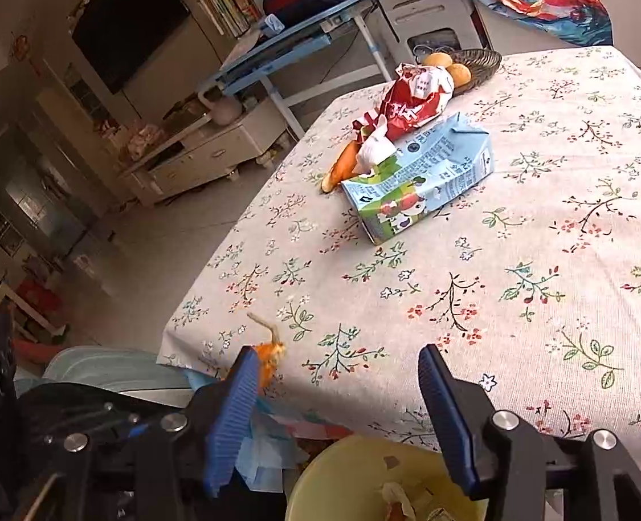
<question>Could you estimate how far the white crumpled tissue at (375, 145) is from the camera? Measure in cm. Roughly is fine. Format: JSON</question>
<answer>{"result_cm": 32}</answer>
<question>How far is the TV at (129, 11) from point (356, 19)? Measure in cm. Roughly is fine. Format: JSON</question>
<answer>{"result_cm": 158}</answer>
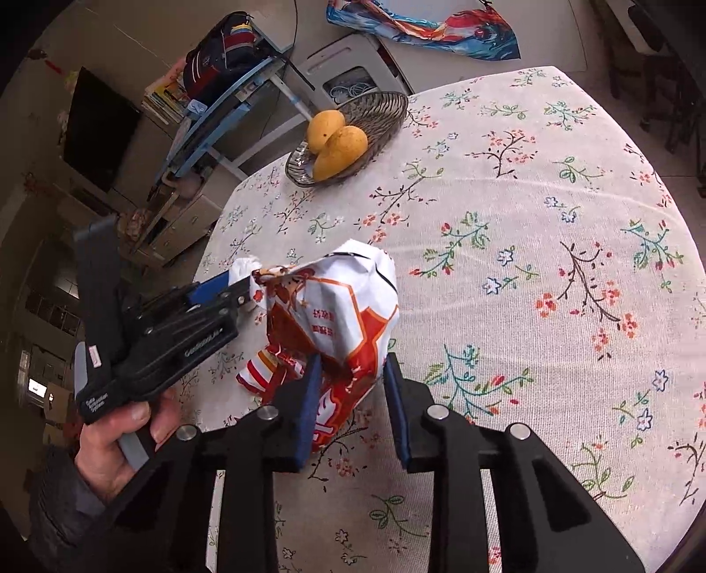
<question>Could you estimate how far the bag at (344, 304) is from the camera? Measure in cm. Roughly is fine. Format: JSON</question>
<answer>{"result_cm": 10}</answer>
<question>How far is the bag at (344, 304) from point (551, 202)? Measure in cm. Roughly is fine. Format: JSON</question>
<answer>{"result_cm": 13}</answer>
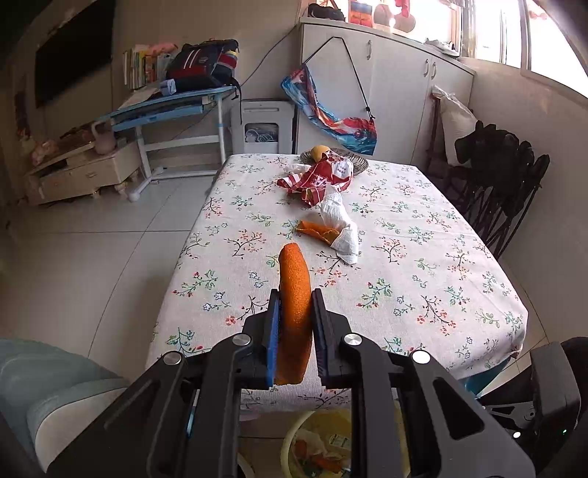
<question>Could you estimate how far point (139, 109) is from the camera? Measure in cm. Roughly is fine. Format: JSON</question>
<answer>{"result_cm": 82}</answer>
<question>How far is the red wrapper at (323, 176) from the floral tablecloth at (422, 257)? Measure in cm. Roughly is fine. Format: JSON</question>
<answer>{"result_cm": 21}</answer>
